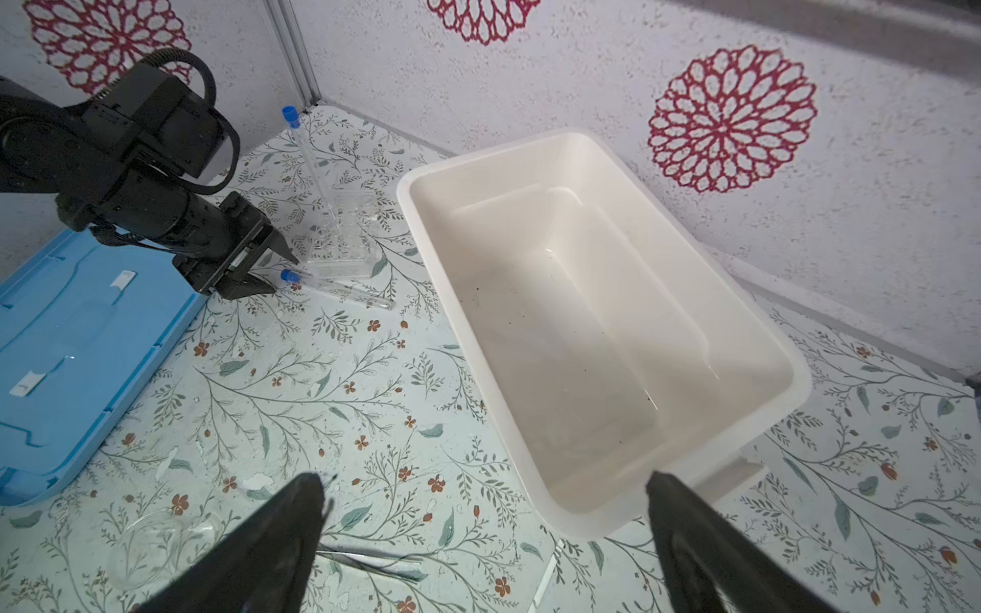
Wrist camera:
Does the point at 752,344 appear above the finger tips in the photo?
yes

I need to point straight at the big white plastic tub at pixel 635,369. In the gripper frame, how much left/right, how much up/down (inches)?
7.4 right, 7.0 down

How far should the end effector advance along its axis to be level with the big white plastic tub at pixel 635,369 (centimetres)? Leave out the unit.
28.0

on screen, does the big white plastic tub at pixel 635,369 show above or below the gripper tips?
above

